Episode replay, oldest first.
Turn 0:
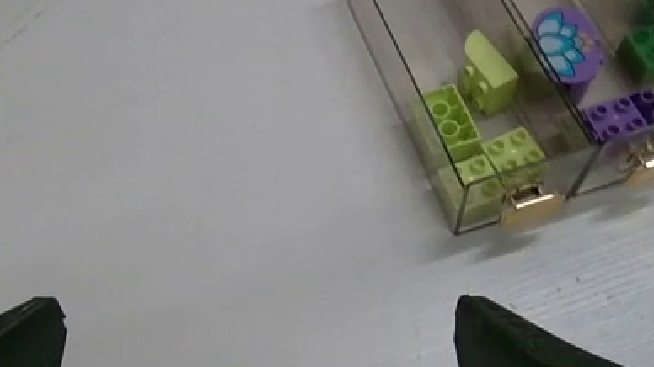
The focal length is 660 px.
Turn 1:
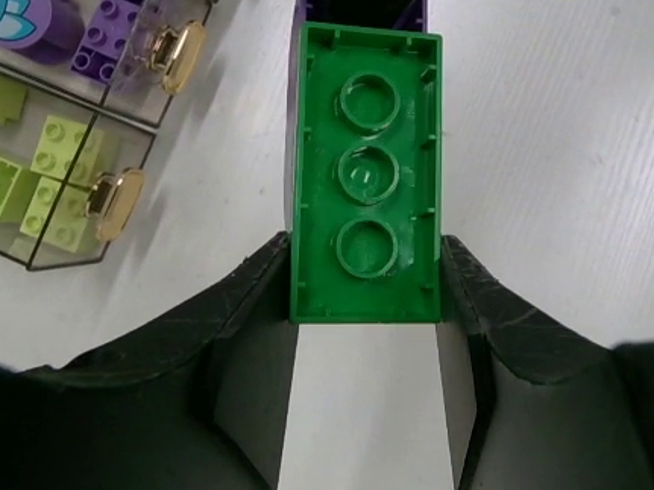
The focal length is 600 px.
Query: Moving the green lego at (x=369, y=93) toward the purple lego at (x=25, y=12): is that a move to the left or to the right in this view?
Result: left
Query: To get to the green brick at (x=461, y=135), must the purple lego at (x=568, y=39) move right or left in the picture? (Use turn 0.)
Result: left
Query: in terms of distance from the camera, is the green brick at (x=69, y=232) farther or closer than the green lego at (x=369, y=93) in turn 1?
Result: farther
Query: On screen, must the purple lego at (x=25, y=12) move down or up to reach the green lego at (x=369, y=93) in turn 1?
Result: down
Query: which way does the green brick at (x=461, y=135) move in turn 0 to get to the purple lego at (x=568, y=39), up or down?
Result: up
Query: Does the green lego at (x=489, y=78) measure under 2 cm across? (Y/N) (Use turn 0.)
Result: N.
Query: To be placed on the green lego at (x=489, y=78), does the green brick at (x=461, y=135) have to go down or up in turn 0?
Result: up
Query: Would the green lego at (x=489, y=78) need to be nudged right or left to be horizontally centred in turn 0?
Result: left
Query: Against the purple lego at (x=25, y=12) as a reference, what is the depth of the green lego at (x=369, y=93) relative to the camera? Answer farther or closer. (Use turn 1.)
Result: closer
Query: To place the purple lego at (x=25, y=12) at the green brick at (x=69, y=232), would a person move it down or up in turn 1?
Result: down
